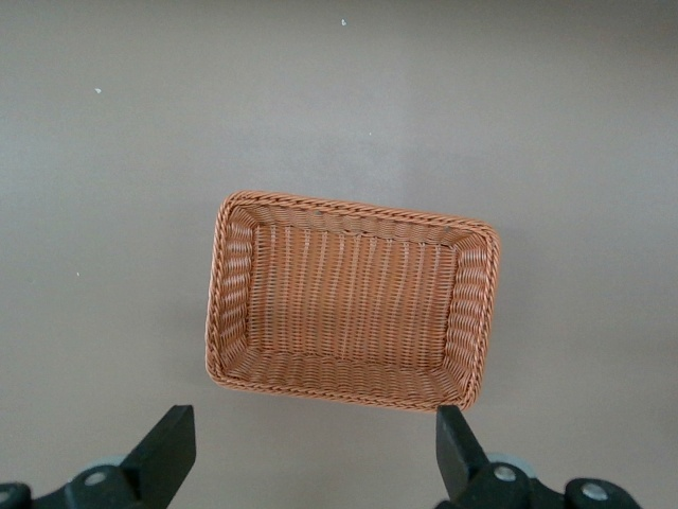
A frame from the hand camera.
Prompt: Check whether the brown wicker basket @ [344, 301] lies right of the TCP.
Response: Yes.

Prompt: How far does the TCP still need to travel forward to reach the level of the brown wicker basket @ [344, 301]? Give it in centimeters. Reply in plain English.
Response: In the gripper's forward direction, the gap from the tips to the brown wicker basket @ [344, 301] measures 39.1cm.

